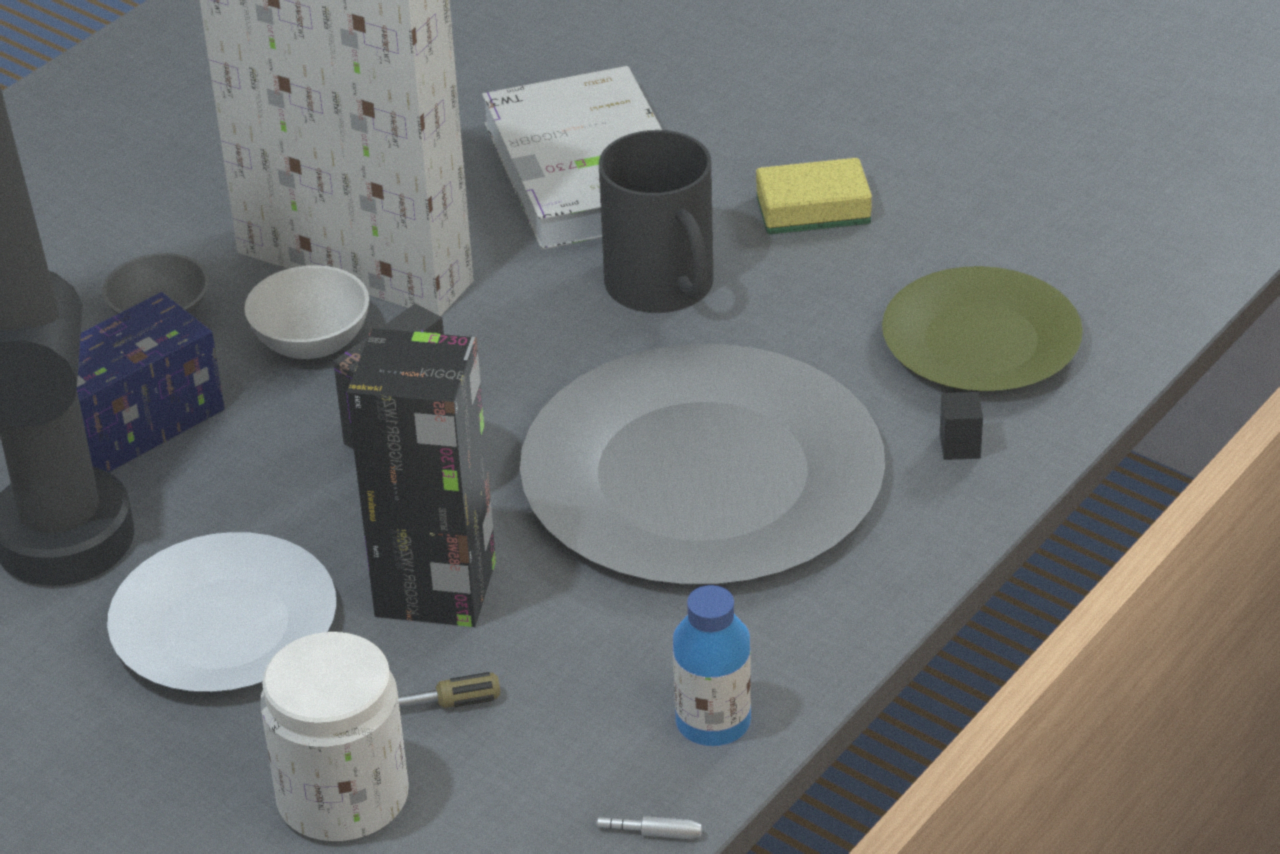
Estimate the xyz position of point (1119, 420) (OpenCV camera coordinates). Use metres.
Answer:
(0.356, -0.005, 2.188)

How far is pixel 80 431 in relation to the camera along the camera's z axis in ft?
6.718

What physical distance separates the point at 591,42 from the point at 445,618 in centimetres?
73.7

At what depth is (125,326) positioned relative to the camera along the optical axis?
2186mm

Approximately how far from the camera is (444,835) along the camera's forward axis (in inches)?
74.70

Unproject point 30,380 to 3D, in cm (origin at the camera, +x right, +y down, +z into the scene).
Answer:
(-40.8, -3.1, 197.3)

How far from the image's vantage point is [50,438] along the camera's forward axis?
2024mm

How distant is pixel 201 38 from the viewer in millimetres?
2624

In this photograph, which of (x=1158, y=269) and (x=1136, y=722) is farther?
(x=1158, y=269)

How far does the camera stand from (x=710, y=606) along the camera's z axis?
1895 millimetres

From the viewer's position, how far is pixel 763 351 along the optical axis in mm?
2239

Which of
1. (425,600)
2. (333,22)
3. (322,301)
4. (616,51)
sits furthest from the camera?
(616,51)

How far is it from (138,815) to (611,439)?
1.550 ft

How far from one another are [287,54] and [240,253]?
0.224 metres

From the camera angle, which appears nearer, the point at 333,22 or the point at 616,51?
the point at 333,22

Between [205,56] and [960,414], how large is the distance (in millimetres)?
834

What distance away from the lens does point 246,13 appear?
7.244ft
